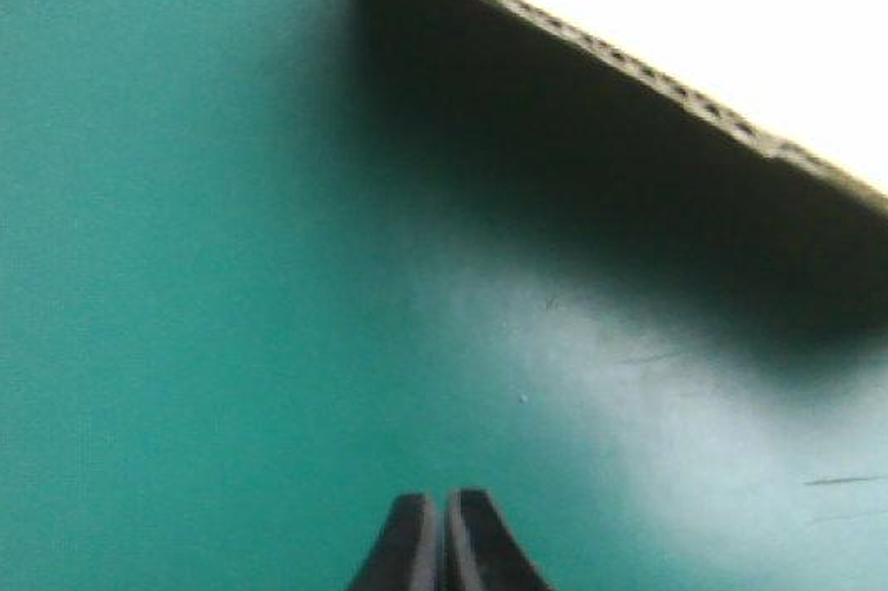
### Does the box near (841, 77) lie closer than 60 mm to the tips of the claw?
No

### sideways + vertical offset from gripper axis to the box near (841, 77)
Right 85 mm / up 61 mm

